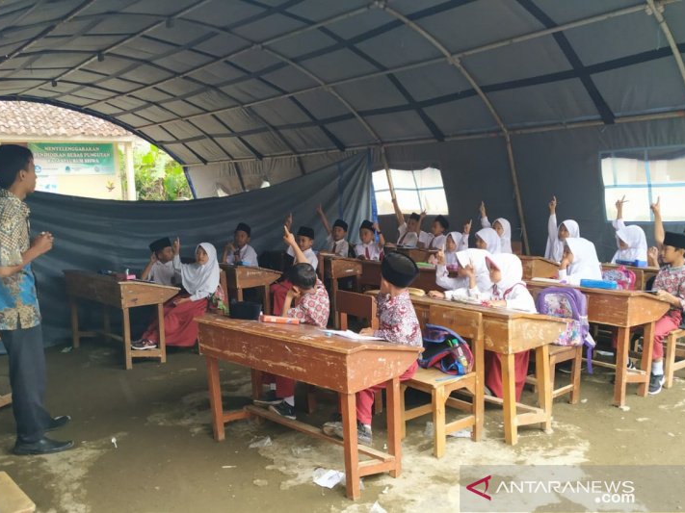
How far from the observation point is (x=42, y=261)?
743cm

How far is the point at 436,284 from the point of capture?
663 centimetres

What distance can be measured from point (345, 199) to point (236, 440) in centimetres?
585

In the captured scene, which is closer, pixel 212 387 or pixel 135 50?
pixel 212 387

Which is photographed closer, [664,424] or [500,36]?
[664,424]

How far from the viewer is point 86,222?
7.70m

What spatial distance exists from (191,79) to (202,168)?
18.1 ft

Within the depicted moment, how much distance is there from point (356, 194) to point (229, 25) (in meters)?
3.20

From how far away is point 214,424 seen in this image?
14.3ft

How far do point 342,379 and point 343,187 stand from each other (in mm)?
6613

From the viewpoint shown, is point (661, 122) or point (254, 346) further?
point (661, 122)

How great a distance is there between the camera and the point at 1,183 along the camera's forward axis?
12.9 ft

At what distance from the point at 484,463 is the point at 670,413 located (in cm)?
183

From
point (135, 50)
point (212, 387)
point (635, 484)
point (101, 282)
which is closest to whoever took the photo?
point (635, 484)

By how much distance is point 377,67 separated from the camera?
29.2ft

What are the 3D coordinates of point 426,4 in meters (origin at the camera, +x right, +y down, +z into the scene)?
(0.98, -2.96, 6.91)

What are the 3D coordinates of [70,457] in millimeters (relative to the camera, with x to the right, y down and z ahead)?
(-1898, 1407, 4115)

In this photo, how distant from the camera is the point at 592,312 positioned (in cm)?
490

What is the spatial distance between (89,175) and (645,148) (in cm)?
1825

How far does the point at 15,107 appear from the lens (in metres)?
20.0

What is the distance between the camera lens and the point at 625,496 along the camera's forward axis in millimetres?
3376

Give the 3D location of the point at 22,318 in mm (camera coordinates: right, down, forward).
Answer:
(-2157, 416, 3973)

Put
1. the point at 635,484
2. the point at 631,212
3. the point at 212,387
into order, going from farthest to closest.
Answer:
1. the point at 631,212
2. the point at 212,387
3. the point at 635,484
